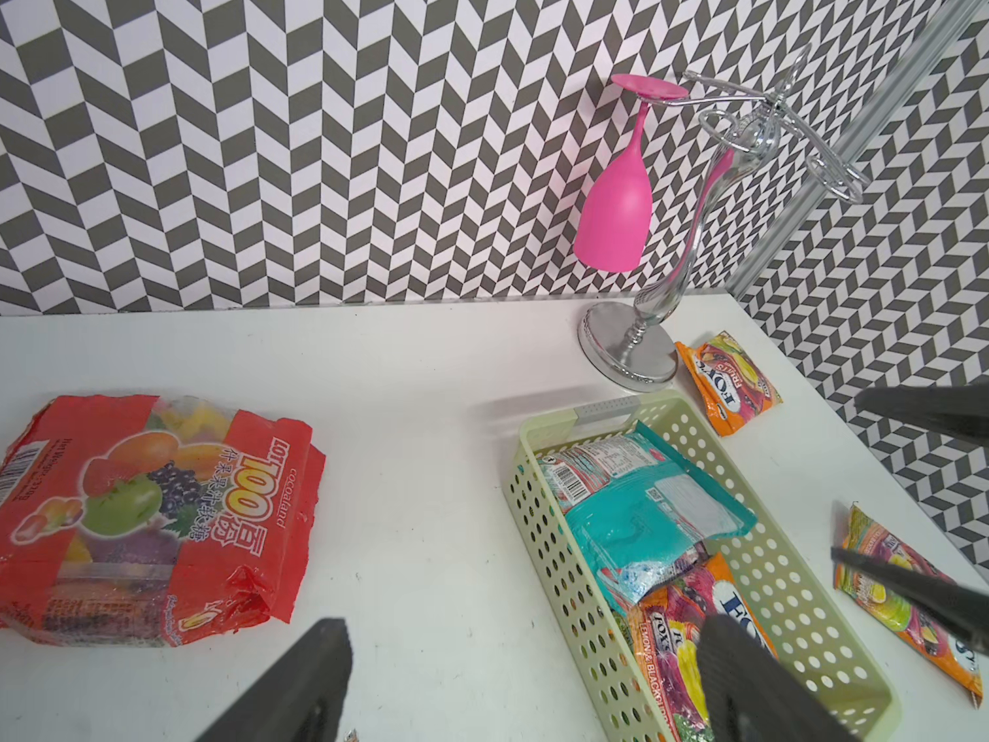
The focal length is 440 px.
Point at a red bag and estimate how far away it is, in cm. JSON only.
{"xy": [133, 533], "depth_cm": 26.1}
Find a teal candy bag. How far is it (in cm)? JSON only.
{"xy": [664, 506], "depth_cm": 38.8}
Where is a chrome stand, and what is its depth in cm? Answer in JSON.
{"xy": [629, 347], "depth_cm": 61.3}
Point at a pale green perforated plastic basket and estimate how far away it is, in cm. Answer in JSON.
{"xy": [825, 658], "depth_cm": 37.1}
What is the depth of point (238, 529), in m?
0.278
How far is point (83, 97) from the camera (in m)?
0.310
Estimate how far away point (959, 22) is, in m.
0.590
